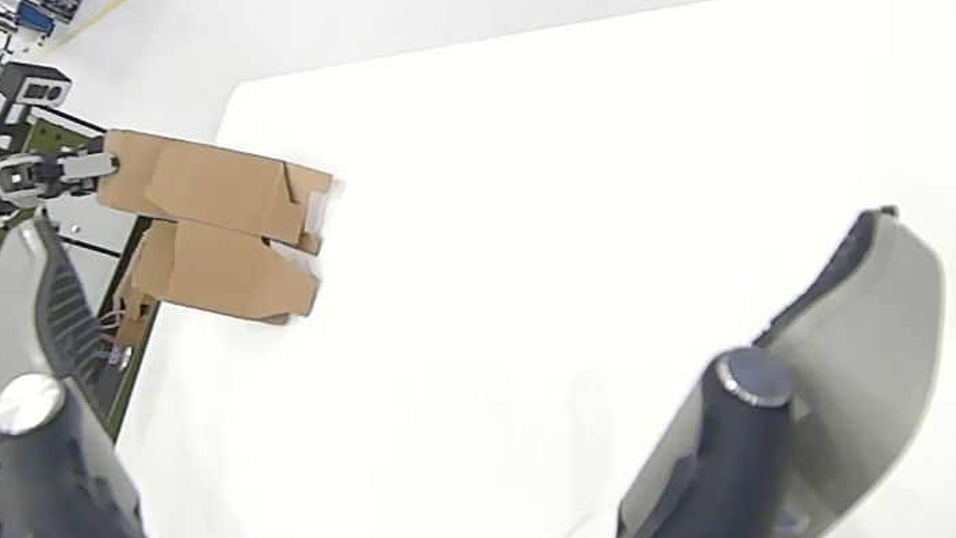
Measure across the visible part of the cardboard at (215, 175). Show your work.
True size ≈ 7.4 cm
Endpoints: (205, 224), (222, 148)
Size in pixels = √((222 − 205)² + (224 − 148)²) = 78 px
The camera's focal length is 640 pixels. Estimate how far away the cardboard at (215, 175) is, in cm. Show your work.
Depth = focal length × true size ÷ size in pixels = 640 × 7.4 ÷ 78 = 60.7 cm
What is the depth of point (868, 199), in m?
0.272
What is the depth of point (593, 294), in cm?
36.7
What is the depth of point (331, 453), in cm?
49.1
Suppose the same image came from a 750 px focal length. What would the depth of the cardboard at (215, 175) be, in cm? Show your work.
Depth = focal length × true size ÷ size in pixels = 750 × 7.4 ÷ 78 = 71.2 cm
